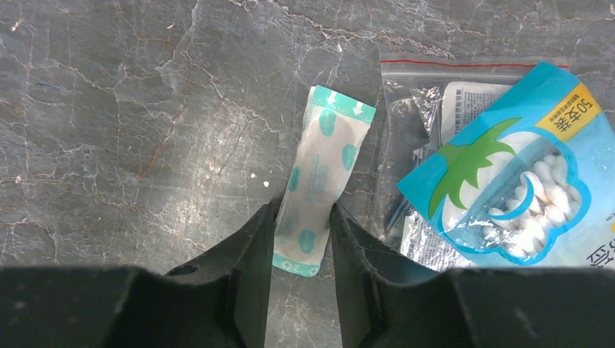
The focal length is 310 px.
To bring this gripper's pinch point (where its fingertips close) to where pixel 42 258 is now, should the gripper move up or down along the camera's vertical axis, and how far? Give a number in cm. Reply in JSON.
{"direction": "down", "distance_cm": 2.5}

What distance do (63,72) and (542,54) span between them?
22.6cm

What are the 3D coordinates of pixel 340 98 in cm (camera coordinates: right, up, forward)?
(1.6, 3.5, 14.4)

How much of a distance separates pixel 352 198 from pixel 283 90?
0.200 ft

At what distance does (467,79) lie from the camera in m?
0.139

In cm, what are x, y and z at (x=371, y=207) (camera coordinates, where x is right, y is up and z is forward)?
(3.2, -1.6, 15.3)

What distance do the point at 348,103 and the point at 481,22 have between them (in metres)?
0.072

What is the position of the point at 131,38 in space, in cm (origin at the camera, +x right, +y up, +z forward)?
(-8.1, 6.4, 14.5)

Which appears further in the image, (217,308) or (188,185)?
(188,185)

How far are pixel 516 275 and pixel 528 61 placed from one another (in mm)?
150

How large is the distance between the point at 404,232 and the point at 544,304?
0.119 m

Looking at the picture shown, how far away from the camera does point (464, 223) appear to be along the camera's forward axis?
0.436 ft

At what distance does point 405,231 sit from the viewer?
14.8 centimetres

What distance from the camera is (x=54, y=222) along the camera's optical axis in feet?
0.508

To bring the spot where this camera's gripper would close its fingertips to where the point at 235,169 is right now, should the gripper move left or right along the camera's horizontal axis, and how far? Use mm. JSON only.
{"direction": "left", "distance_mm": 33}

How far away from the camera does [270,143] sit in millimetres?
150

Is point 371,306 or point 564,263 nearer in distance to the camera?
point 371,306

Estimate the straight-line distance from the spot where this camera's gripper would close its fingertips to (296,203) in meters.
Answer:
0.004

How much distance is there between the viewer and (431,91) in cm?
14.4

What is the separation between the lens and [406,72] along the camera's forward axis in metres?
0.146

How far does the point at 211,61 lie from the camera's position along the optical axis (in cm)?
14.6

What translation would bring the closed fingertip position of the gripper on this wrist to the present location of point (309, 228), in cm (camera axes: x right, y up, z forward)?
(0.3, -0.9, 0.3)

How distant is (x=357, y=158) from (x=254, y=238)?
0.232 feet

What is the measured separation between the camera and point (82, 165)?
15.2 centimetres
